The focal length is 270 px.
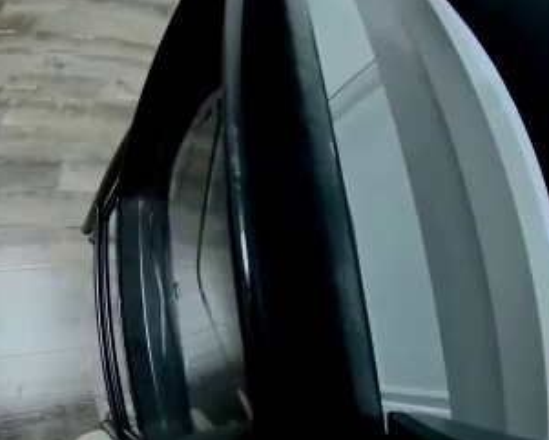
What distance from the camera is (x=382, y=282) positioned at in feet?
2.933

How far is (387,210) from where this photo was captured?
2.944ft

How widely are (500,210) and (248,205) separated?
12.6 cm

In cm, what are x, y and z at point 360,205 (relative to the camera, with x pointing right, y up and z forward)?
(31.6, 6.2, 100.9)

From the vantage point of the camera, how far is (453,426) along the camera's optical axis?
52 millimetres

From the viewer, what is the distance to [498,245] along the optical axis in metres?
0.112

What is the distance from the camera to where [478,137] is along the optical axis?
129 millimetres

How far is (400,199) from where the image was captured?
0.858 metres

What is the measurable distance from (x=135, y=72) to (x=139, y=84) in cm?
5.9

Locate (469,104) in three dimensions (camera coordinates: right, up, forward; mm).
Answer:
(109, 74, 136)

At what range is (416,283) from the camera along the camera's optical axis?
774 mm

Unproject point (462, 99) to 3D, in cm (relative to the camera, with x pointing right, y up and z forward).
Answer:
(10.7, 7.9, 14.0)

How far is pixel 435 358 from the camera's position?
677 millimetres

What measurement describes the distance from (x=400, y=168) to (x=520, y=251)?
33.01 inches

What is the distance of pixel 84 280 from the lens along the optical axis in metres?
0.628
